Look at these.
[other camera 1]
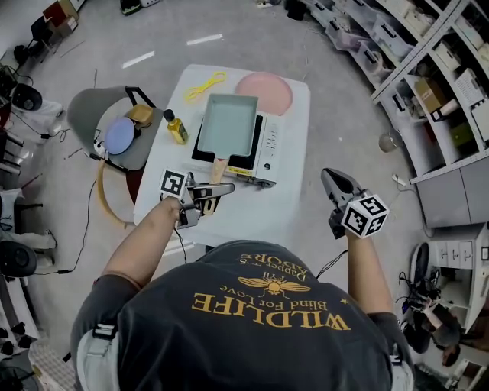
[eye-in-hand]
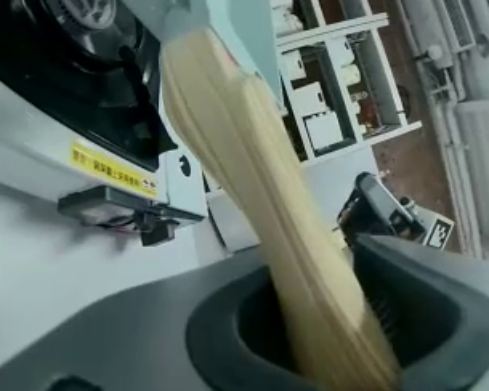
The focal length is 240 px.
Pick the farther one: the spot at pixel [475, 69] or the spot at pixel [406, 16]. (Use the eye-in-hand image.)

spot at pixel [406, 16]

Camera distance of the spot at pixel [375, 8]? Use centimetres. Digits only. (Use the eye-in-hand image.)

184

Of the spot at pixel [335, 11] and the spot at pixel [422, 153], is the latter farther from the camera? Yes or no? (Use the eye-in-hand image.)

Yes

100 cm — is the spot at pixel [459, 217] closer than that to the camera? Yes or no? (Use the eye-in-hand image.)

No

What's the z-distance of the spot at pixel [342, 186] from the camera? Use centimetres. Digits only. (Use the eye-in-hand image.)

194

